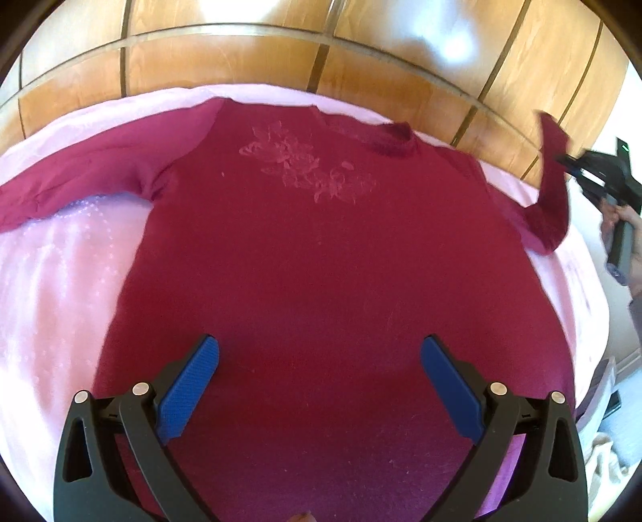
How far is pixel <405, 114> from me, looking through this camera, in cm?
About 46.0 centimetres.
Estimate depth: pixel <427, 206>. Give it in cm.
About 21.9 centimetres.
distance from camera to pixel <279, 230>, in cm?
About 16.4 centimetres.
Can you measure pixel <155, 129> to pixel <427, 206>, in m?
About 0.312 metres.
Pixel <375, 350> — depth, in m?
About 0.134 metres.
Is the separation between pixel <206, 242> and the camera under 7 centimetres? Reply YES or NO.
NO.
